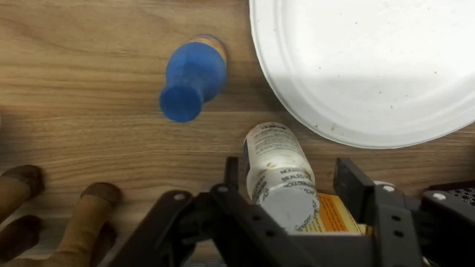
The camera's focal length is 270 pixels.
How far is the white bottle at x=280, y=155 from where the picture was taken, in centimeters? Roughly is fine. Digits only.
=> 17
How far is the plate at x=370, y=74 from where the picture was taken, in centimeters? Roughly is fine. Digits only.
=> 21
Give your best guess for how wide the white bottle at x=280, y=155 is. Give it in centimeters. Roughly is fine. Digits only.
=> 4
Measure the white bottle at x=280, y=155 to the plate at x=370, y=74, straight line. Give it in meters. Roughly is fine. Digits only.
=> 0.10
